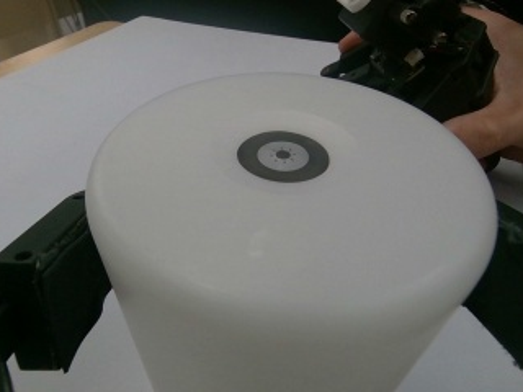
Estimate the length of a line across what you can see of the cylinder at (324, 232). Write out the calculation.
Physical size ≈ 6.8 cm
Endpoints: (92, 232), (496, 232)
Size in the image = 496 - 92 = 404 px
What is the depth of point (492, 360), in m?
0.166
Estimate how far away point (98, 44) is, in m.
0.465
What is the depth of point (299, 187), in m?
0.063
